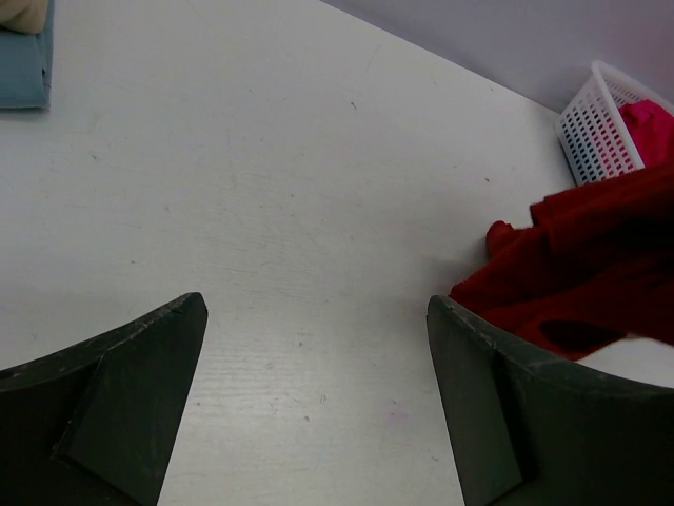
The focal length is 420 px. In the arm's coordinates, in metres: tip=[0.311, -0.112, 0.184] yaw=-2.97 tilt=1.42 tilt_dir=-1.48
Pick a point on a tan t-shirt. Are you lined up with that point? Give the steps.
Tan t-shirt: pixel (24, 16)
Spot straight below the gripper: (202, 391)
Offset right in the picture ≈ -0.173 m
Offset up in the picture ≈ 0.234 m
Picture right, in the arm's axes = (cos(yaw), sin(yaw)) = (cos(-2.97), sin(-2.97)) = (-0.985, -0.171)
Picture up, in the arm's axes = (-sin(yaw), cos(yaw)) = (0.171, -0.985)
Move = offset right · picture right + offset up · picture up = -0.173 · (-0.985, -0.171) + 0.234 · (0.171, -0.985) = (0.210, -0.201) m
New position = tip + move = (0.311, -0.112) + (0.210, -0.201) = (0.521, -0.313) m
Length of the move = √(0.210² + (-0.201)²) = 0.291 m
Lined up (within 0.02 m)? 0.291 ≥ 0.02, so no
